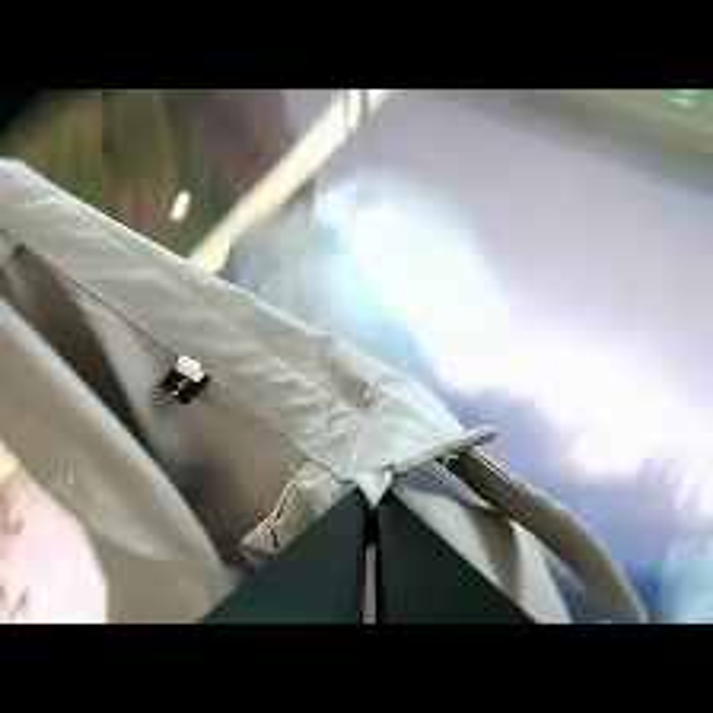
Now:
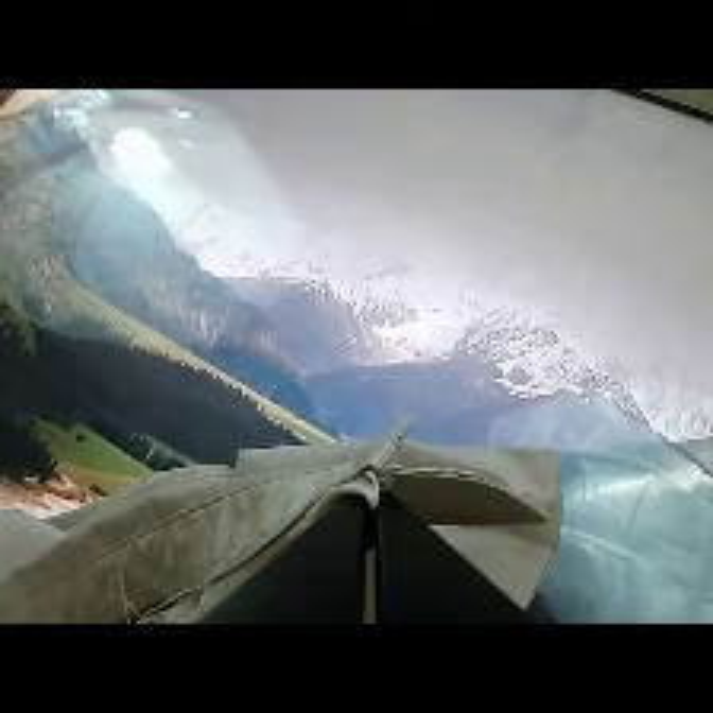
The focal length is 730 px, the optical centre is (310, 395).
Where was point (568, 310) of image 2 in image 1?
out of view
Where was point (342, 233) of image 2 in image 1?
[553, 364]
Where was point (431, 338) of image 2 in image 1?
[620, 458]
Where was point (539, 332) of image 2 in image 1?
out of view
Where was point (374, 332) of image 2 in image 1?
[571, 447]
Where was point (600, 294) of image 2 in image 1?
out of view
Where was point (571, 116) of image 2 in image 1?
out of view
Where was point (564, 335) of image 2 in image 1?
out of view
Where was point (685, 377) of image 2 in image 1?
out of view
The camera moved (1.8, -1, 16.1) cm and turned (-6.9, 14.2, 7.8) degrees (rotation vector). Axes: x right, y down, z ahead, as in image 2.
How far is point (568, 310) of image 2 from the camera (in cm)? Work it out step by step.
Match in image 1: out of view, so can't triangulate
Depth ≈ 53.0 cm
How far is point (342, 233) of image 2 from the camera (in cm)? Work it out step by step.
Match in image 1: (553, 364)
Lens distortion: small
With the camera's turn undone = (553, 364) rotated by (6.9, -14.2, -7.8) degrees = (354, 259)
Parallax in y = 259 - 233 = 26 px
Pixels from centre = 259 - 395 = -136 px
Depth = (focal length * move down - pixels from centre * move ahead) / parallax = (730 * (-1) - (-136) * 16.1) / 26 = (-730 - (-2189.6)) / 26 = 1459.6 / 26 = 56.1 cm
